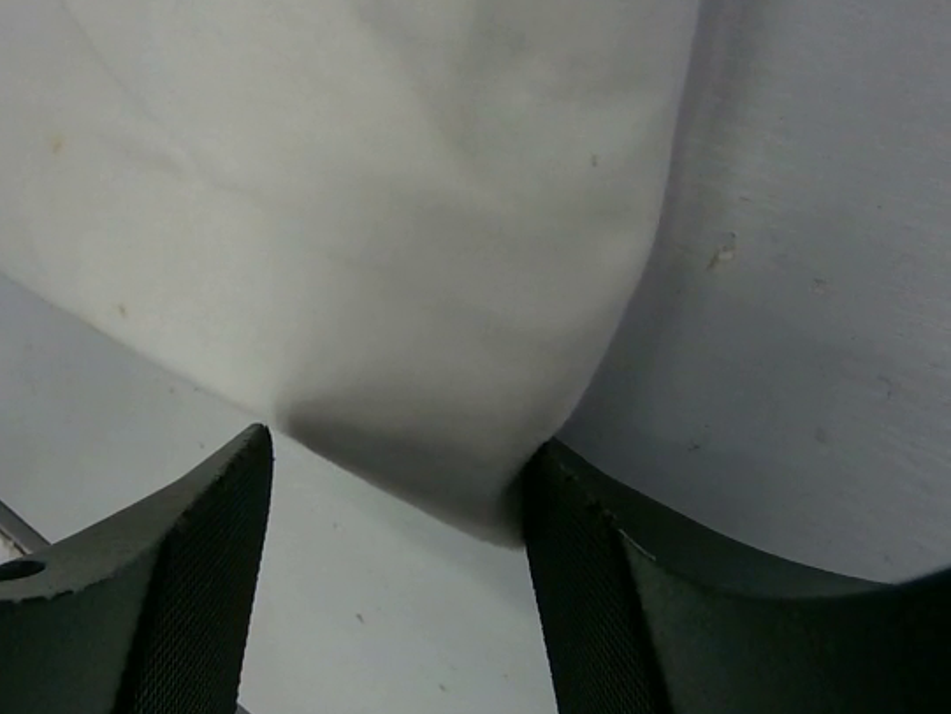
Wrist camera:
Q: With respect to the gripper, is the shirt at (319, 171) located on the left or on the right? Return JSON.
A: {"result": "left"}
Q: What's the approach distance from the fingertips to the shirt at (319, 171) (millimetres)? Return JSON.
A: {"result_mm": 38}
